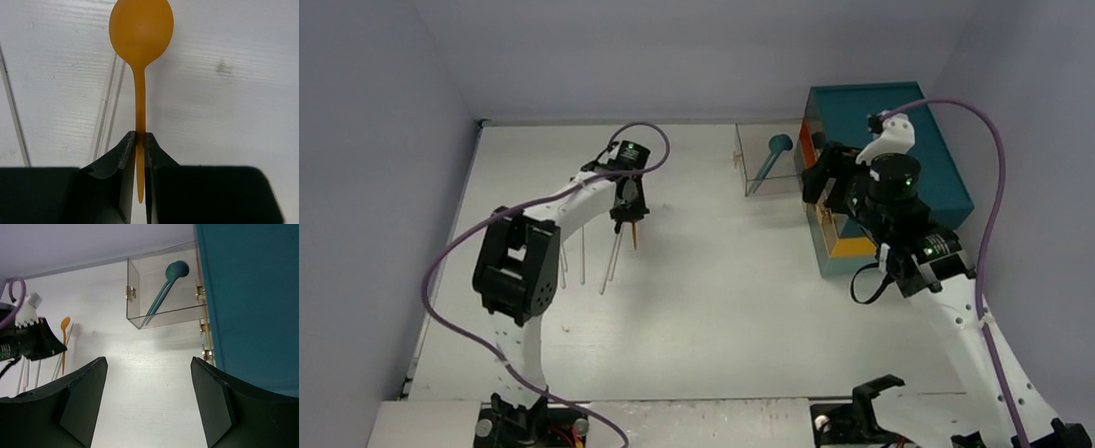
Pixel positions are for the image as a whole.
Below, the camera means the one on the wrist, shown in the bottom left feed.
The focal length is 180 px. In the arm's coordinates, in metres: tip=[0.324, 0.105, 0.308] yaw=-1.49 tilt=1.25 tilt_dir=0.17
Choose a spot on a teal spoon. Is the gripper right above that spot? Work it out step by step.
Teal spoon: pixel (177, 270)
Where the gripper would land: (187, 392)
Error right in the picture ≈ 0.009 m (measured in the arm's xy plane; from this camera angle, the point appears left of the landing spot)
Error up in the picture ≈ 0.259 m
Picture right, in the arm's axes = (cos(yaw), sin(yaw)) = (cos(-1.49), sin(-1.49)) = (0.081, -0.997)
Picture up, in the arm's axes = (-sin(yaw), cos(yaw)) = (0.997, 0.081)
Move = error right · picture right + error up · picture up = 0.009 · (0.081, -0.997) + 0.259 · (0.997, 0.081) = (0.259, 0.012) m
New position = tip + move = (0.324, 0.105) + (0.259, 0.012) = (0.583, 0.117) m
Distance to move = √(0.259² + 0.012²) = 0.259 m
Lined up (within 0.02 m)? 0.259 ≥ 0.02, so no
